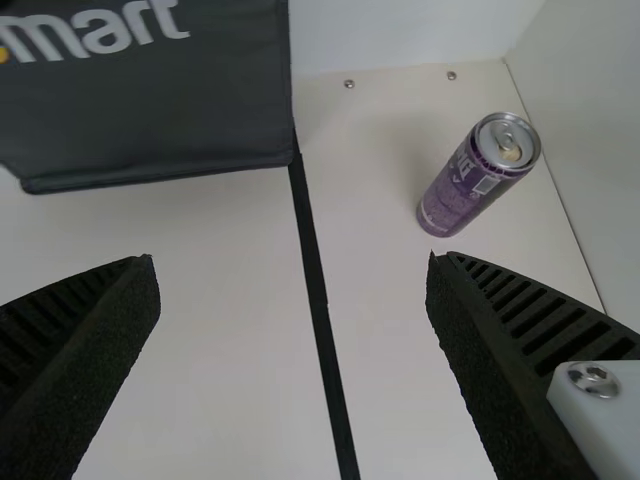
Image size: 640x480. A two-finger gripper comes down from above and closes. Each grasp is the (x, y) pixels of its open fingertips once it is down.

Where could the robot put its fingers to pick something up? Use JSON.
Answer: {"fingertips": [[454, 133], [527, 190]]}

